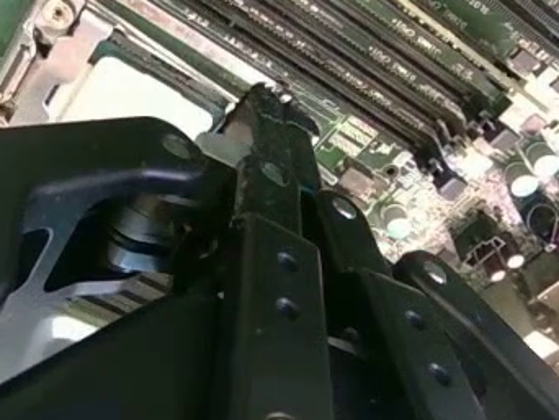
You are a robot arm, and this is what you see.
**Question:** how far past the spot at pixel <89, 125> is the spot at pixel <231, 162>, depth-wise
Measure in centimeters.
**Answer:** approximately 2.4 centimeters

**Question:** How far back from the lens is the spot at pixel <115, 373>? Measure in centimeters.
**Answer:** approximately 7.0 centimeters

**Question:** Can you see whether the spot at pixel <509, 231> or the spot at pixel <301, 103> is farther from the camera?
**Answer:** the spot at pixel <509, 231>

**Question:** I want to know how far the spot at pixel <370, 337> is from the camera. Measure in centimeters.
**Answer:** approximately 9.4 centimeters

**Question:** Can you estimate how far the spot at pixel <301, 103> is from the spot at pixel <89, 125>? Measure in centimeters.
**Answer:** approximately 10.4 centimeters

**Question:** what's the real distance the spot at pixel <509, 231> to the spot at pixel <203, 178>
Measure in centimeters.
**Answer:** approximately 15.1 centimeters

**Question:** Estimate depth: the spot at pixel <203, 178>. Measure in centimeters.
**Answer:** approximately 11.1 centimeters

